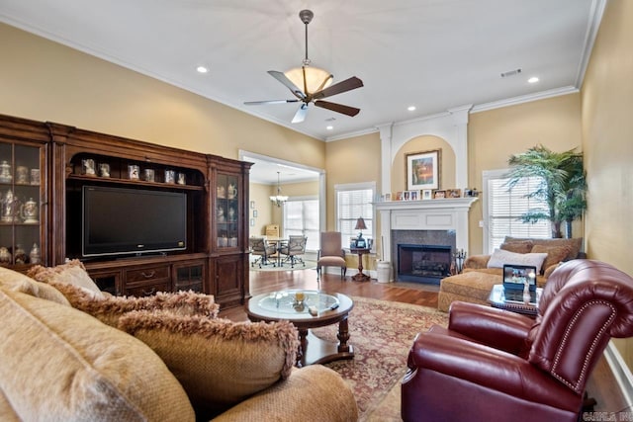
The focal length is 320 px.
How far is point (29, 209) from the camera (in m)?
2.98
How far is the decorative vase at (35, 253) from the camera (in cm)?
296.6
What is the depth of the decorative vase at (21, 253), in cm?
293.4
